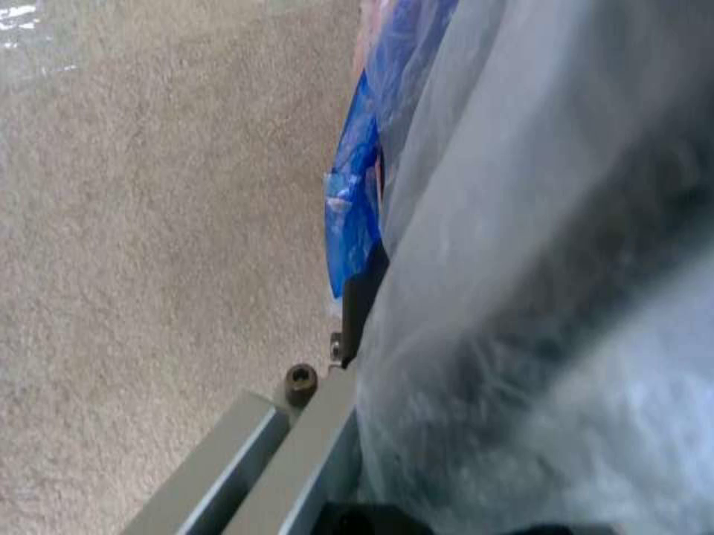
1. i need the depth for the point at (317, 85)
30.7cm.
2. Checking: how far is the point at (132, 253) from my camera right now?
Close to 26.9cm.
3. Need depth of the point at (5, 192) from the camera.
The point at (5, 192) sits about 24.1cm away.
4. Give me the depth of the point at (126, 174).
About 26.4cm.
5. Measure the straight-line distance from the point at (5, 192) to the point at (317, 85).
Looks like 22.7cm.
